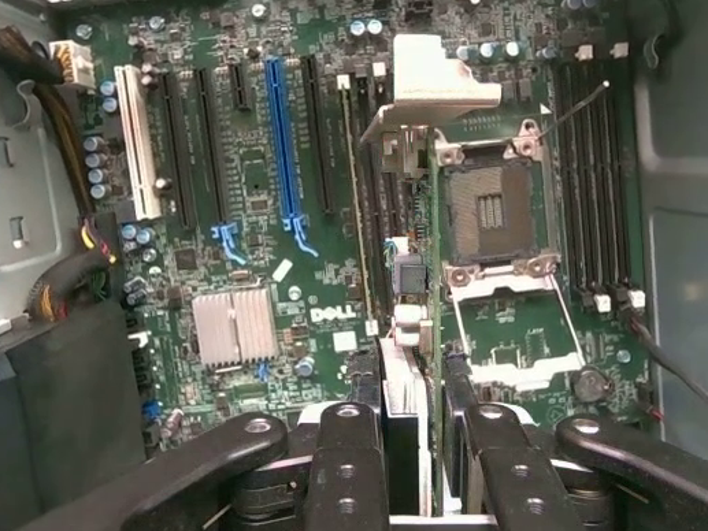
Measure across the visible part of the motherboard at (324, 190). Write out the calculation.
Actual span ≈ 31.2 cm
Edges: (106, 208), (632, 165)
Span in pixels = √((632 − 106)² + (208 − 165)²) = 528 px
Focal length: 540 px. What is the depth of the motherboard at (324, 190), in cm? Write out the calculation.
Depth = focal length × actual span / span in pixels = 540 × 31.2 / 528 = 31.9 cm
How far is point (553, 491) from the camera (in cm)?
8.0
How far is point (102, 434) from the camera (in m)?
0.26
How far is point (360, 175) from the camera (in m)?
0.31
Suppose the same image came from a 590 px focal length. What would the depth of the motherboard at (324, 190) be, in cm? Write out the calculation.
Depth = focal length × actual span / span in pixels = 590 × 31.2 / 528 = 34.9 cm
